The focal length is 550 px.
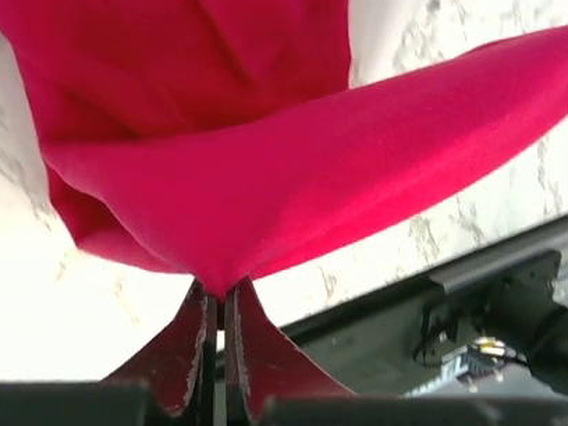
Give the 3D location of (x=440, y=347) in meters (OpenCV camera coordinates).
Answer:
(0.153, 0.133, 0.553)

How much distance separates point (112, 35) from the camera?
274 mm

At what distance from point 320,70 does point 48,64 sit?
0.170 m

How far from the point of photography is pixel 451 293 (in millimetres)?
537

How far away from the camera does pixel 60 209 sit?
282 mm

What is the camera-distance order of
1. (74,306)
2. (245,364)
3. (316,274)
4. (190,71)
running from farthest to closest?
(316,274) > (74,306) > (190,71) > (245,364)

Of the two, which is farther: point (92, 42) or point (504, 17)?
point (504, 17)

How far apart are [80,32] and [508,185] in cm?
42.3

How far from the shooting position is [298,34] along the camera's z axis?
0.338m

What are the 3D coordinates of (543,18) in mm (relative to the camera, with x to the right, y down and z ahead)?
(218, -164, 483)

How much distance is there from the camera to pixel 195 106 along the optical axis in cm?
30.8

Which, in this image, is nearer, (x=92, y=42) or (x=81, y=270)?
(x=92, y=42)

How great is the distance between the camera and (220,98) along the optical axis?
31.7 cm

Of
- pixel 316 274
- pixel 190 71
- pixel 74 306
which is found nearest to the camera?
pixel 190 71

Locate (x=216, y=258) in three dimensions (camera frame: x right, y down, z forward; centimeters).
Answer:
(-1.8, 1.2, 14.3)

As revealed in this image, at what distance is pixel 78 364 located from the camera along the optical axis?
341 mm

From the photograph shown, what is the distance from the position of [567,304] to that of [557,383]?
21.8cm

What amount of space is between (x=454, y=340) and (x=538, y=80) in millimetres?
403

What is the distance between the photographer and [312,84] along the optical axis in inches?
13.82

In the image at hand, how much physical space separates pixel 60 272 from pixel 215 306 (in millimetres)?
231

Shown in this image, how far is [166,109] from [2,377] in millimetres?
191

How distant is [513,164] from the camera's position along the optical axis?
531 millimetres
